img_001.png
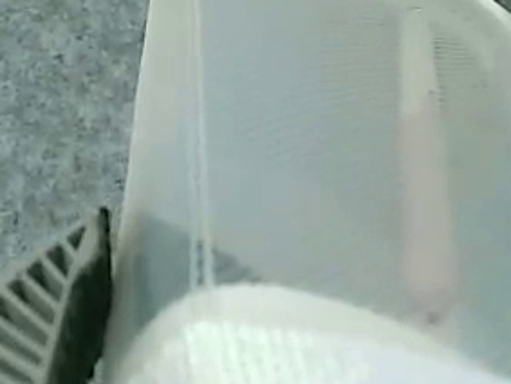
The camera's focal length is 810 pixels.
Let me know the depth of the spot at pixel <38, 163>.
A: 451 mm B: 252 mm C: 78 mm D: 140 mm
B
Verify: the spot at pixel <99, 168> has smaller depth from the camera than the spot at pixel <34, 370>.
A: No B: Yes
A
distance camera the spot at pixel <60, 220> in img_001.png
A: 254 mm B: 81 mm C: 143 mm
A
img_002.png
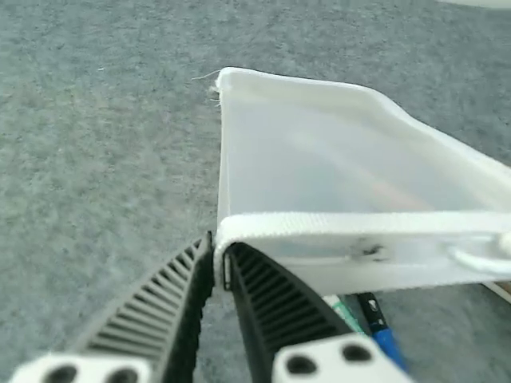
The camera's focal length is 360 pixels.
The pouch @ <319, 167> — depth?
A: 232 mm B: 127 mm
A
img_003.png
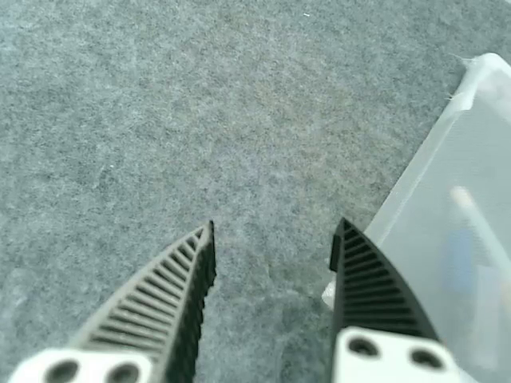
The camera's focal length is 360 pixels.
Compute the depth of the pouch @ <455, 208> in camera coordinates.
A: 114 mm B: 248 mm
B
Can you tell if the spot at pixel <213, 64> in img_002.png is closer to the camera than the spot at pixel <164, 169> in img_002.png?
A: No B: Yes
A
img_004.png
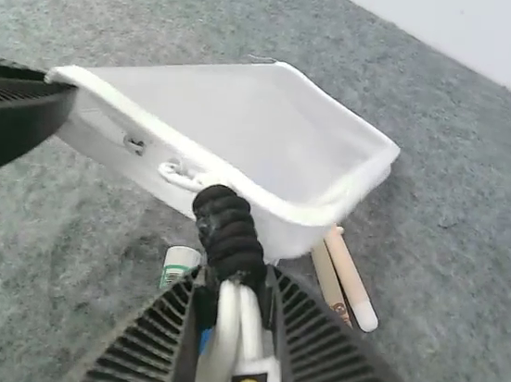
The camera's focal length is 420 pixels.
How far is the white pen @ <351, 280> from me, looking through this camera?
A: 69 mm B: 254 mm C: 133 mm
B
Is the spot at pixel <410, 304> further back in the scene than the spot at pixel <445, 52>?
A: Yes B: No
B
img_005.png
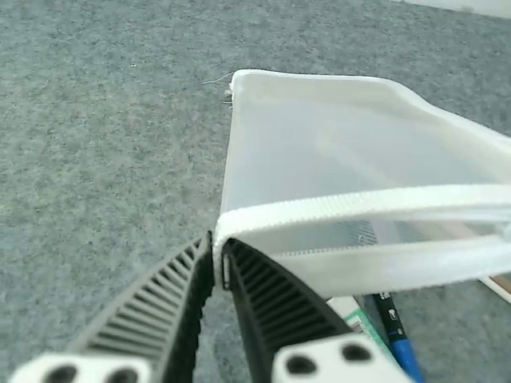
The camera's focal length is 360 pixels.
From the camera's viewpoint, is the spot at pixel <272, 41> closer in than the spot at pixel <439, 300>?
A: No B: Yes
A
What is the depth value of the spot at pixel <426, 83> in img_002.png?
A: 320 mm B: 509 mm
A
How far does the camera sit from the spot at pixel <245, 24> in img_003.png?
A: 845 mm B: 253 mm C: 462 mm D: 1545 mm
B
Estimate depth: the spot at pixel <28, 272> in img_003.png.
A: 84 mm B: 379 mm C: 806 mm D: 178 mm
D
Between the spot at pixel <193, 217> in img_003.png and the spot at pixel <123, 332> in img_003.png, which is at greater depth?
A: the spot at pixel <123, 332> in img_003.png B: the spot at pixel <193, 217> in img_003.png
B
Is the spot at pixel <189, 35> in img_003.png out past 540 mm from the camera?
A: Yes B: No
B
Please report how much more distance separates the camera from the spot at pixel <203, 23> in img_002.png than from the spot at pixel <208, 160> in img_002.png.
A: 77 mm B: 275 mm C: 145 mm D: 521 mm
A
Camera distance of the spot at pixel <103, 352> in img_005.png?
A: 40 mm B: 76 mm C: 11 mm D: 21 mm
B
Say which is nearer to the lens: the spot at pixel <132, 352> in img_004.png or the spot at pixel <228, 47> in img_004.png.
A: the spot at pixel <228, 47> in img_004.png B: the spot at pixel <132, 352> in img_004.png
B
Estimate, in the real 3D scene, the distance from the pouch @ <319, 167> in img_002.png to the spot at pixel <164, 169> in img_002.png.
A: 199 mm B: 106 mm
B
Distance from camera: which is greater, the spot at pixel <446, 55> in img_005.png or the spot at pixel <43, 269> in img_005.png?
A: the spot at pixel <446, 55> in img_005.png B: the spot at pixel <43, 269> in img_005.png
A
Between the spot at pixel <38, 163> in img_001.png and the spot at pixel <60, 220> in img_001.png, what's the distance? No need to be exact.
19 mm.
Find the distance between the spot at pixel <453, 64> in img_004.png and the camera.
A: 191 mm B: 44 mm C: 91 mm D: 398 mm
D
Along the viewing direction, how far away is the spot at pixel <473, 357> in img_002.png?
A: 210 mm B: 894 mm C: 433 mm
A
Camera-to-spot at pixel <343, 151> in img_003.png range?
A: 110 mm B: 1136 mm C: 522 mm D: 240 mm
D
